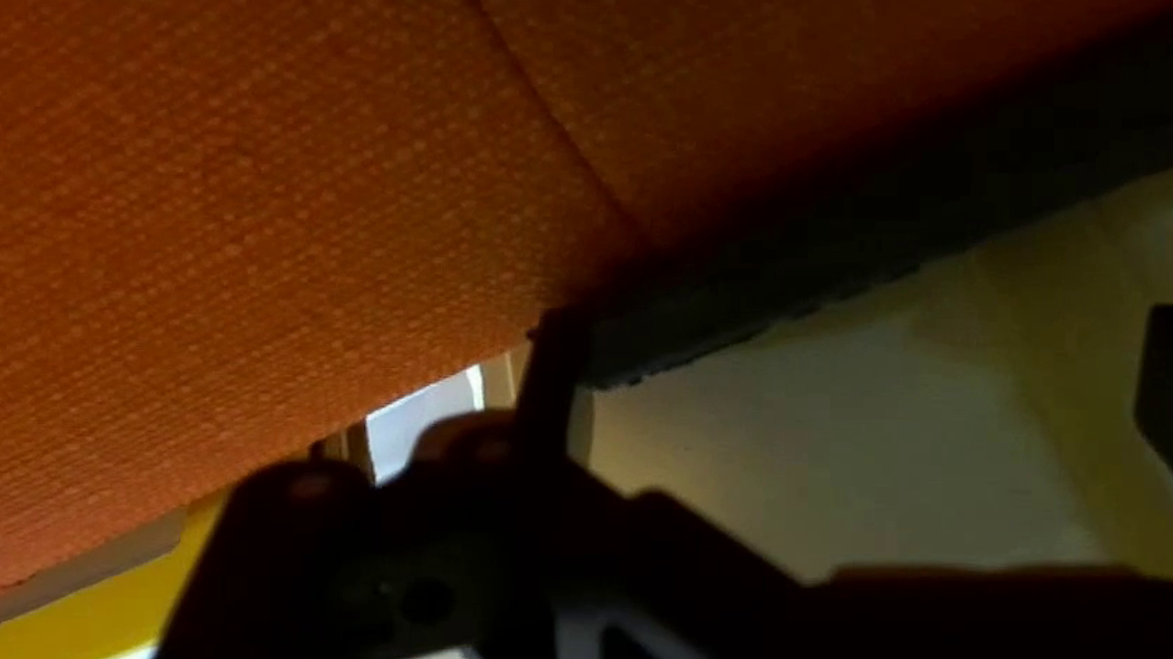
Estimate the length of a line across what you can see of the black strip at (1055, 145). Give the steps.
Actual size ≈ 2.4 cm
Edges: (1027, 76), (1079, 203)
Apparent size = √((1079 − 1027)² + (203 − 76)²) = 137 px
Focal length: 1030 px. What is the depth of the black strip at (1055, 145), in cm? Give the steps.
Depth = focal length × actual size / apparent size = 1030 × 2.4 / 137 = 18.0 cm
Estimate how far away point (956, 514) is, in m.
0.195
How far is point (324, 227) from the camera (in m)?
0.177
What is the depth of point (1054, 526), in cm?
18.6
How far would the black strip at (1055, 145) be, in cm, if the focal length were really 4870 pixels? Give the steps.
Depth = focal length × actual size / apparent size = 4870 × 2.4 / 137 = 85.3 cm
